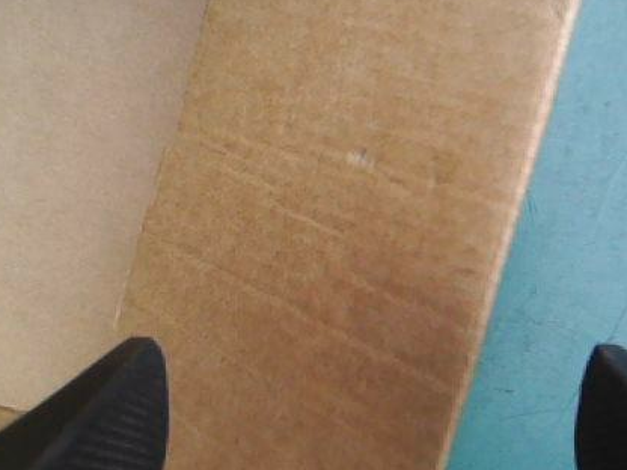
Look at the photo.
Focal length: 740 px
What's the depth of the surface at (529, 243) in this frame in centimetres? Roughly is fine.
25 cm
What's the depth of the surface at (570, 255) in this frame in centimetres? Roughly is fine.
25 cm
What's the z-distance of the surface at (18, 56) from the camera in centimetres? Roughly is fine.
27 cm
